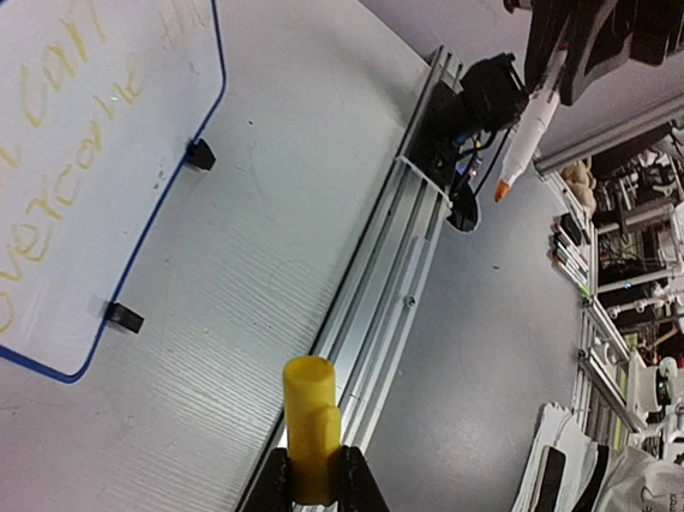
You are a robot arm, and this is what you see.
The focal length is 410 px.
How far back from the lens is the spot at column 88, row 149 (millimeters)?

Somewhere near 188 millimeters.

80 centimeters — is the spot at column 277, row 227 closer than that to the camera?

Yep.

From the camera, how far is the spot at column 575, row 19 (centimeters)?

It's roughly 12.1 centimeters from the lens.

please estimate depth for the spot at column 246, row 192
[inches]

Its depth is about 14.6 inches.

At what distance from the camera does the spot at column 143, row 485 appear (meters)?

That's 0.250 meters.

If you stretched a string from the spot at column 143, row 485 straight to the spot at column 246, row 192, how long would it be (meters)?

About 0.270 meters.

